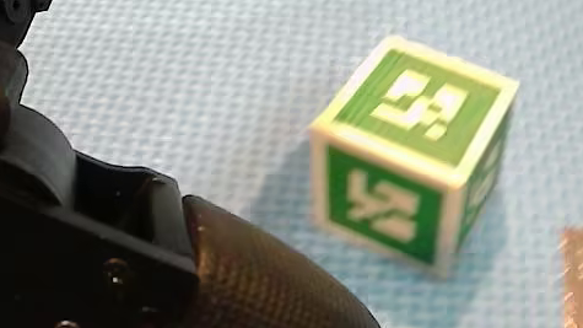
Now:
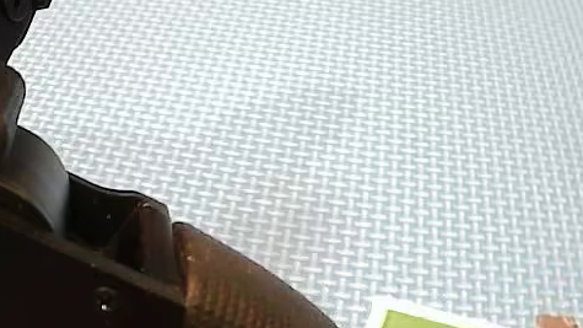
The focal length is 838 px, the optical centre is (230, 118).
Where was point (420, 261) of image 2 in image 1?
hidden
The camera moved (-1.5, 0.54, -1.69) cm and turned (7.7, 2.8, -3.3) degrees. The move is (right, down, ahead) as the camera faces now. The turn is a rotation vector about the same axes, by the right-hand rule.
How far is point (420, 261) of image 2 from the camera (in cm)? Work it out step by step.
Match in image 1: hidden, so can't triangulate
Depth ≈ 21.5 cm
